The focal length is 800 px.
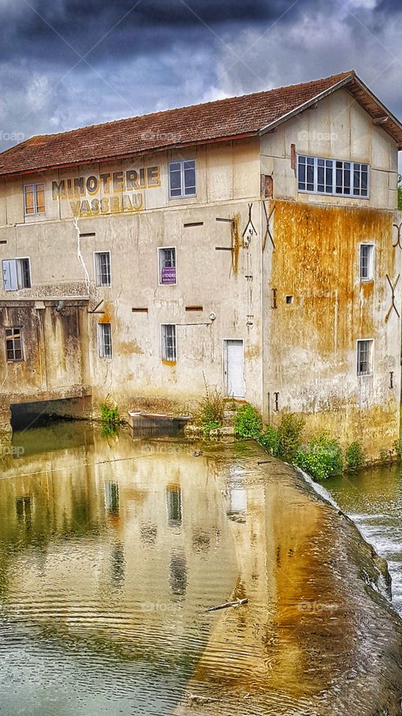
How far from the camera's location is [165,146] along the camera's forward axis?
22.9 m

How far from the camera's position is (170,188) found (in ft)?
77.8

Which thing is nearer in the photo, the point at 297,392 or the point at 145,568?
the point at 145,568

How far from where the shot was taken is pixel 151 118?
26170 mm

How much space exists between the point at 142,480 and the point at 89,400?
8848 mm

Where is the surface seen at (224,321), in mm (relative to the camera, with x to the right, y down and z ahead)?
(657, -1000, 22464)

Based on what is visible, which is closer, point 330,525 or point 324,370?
point 330,525

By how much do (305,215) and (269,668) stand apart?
51.3 ft

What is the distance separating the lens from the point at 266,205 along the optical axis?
70.4ft

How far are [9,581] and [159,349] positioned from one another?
13.0 m

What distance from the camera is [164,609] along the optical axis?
420 inches

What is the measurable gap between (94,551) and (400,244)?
1606cm

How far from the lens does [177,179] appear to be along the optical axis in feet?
77.0

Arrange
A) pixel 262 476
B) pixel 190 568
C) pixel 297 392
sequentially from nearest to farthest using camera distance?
1. pixel 190 568
2. pixel 262 476
3. pixel 297 392

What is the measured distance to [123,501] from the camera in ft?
54.4

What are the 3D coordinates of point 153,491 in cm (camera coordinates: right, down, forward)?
(-104, 289, 1726)

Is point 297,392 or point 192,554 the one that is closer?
point 192,554

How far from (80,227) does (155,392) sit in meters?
6.06

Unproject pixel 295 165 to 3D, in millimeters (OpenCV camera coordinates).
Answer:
(2580, -5273, 22300)

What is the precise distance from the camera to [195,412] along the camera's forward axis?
23.3 metres

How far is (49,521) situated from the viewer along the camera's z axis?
15.2 metres

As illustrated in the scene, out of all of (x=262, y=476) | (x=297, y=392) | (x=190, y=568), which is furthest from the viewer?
(x=297, y=392)

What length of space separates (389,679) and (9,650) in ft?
15.1
